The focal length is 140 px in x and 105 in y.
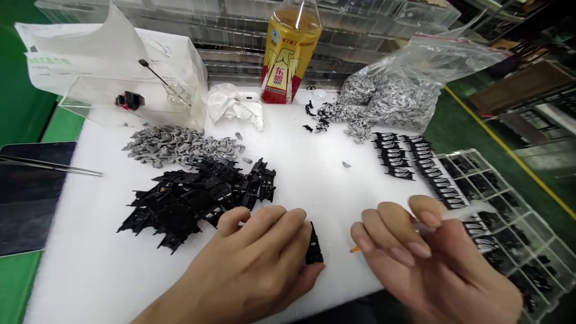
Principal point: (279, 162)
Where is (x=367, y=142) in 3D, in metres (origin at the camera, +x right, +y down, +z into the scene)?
(0.166, -0.051, 0.270)

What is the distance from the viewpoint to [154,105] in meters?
0.166

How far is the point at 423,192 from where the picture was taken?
0.246 meters

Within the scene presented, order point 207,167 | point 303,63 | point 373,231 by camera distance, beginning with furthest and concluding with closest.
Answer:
point 303,63
point 207,167
point 373,231

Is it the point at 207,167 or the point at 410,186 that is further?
the point at 410,186

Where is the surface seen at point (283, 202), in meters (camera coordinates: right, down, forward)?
(0.005, 0.074, 0.202)

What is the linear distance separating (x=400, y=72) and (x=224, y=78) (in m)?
0.330

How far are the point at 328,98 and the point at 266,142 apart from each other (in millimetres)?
224

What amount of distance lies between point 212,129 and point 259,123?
7.6 cm

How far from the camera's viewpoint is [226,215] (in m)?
0.132

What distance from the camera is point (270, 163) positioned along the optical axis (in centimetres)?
22.3

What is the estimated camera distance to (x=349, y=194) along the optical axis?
8.76 inches

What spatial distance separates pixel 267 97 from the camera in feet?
0.881

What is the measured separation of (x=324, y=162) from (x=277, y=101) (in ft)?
0.582

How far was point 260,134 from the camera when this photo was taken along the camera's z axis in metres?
0.238

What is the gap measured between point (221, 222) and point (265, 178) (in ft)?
0.288

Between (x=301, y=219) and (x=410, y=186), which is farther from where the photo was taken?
(x=410, y=186)

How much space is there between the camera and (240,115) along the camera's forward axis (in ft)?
0.724

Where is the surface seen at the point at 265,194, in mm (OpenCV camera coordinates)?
(-18, 55, 186)

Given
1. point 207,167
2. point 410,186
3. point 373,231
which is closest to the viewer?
point 373,231

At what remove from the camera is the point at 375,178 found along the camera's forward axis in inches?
9.44

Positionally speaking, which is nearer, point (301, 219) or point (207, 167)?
point (301, 219)

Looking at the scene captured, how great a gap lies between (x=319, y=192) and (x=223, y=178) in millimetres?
138
